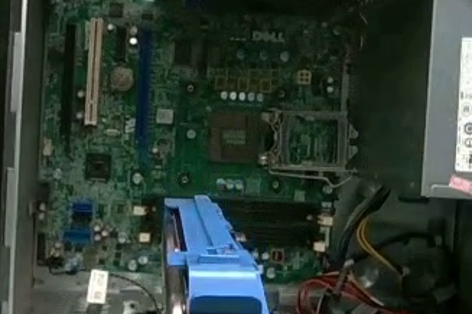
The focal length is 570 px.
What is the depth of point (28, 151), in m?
0.435
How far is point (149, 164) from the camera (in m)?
0.468
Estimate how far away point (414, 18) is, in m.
0.352
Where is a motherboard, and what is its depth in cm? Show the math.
Pixel: (195, 90)
Edge pixels: (44, 122), (352, 136)
Span in the image = sqrt((352 - 44)^2 + (136 - 122)^2) = 308 px
Physical span ≈ 24.6 cm
Distance from the camera = focal length * physical span / span in the image = 570 * 24.6 / 308 = 45.5 cm
